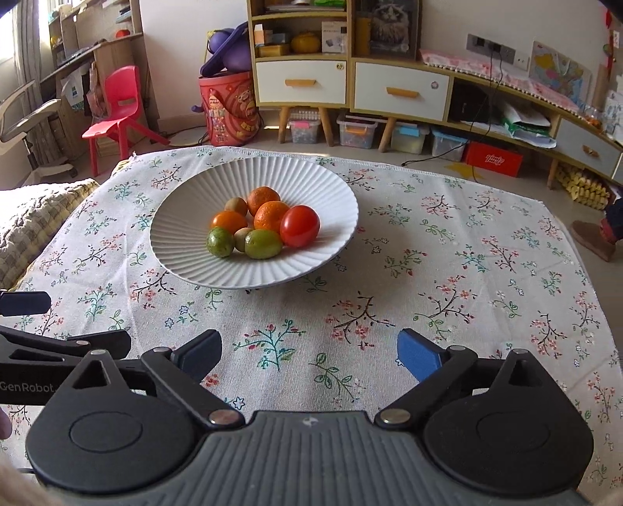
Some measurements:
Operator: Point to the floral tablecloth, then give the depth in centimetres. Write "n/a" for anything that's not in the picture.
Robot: (447, 272), 26.6 cm
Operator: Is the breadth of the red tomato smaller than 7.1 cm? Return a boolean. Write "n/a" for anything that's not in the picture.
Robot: True
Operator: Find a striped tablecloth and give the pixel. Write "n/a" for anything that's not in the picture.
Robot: n/a
